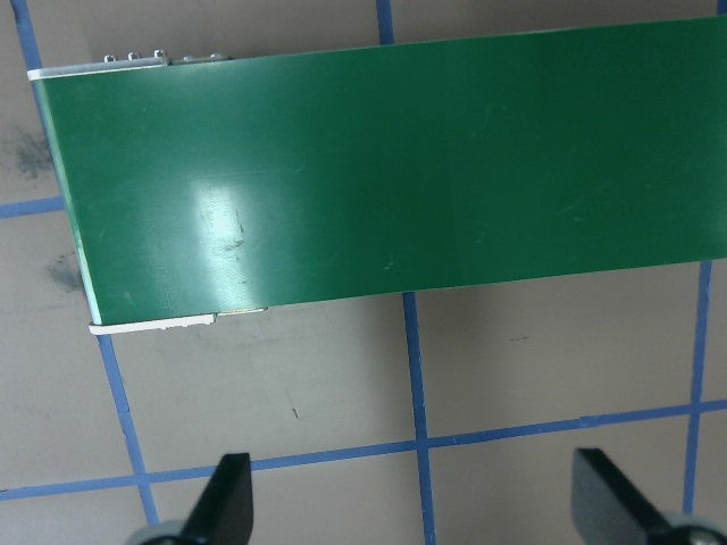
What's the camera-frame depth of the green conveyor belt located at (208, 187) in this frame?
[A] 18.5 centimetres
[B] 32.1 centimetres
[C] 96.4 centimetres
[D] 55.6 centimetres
B

